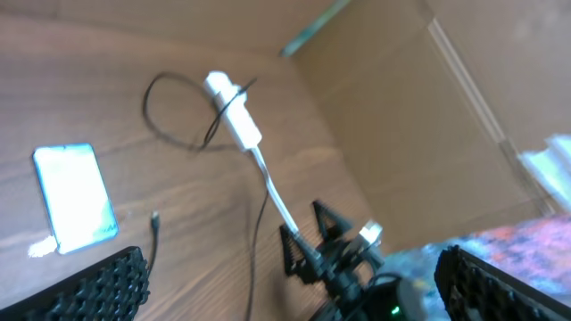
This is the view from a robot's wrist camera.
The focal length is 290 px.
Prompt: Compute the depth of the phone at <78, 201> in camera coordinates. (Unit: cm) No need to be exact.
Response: 43 cm

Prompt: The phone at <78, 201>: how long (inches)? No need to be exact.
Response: 6 in

